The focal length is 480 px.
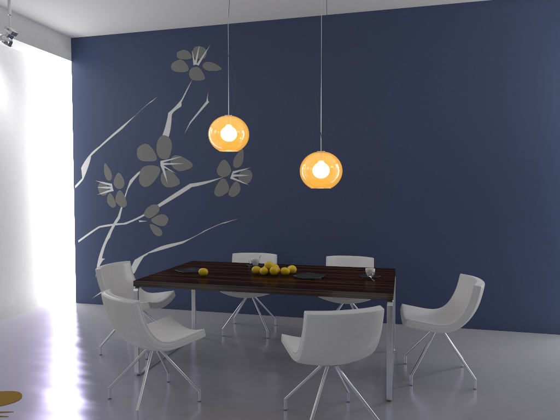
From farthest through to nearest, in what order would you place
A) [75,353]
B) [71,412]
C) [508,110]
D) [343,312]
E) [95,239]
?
[95,239], [508,110], [75,353], [71,412], [343,312]

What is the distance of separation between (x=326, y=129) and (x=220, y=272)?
87.0 inches

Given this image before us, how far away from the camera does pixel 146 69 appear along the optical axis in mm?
6101

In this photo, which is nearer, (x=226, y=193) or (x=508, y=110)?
(x=508, y=110)

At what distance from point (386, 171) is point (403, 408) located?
276 cm

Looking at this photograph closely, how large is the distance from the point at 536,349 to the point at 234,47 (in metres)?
4.58

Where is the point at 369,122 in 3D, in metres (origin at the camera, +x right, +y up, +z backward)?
(1.01, 0.99, -5.45)

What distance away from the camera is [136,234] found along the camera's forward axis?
20.4 ft

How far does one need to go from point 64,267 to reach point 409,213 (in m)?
4.68

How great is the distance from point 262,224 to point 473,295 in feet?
9.07

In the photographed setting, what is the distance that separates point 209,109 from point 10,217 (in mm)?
2698

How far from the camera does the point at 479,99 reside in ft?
16.9

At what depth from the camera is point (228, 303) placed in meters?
5.96

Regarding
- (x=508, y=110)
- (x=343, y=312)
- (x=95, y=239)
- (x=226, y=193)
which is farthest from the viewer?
(x=95, y=239)

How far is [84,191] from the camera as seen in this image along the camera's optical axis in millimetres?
6394

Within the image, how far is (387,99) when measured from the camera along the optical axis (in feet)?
17.7

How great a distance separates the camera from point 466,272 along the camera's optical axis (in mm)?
5259

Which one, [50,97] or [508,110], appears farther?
[50,97]

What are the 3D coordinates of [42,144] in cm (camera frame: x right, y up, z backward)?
(-308, 85, -628)

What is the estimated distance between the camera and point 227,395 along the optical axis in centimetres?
357

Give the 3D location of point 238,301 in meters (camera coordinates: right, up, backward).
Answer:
(-0.51, -1.12, -5.92)

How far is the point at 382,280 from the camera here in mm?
3900
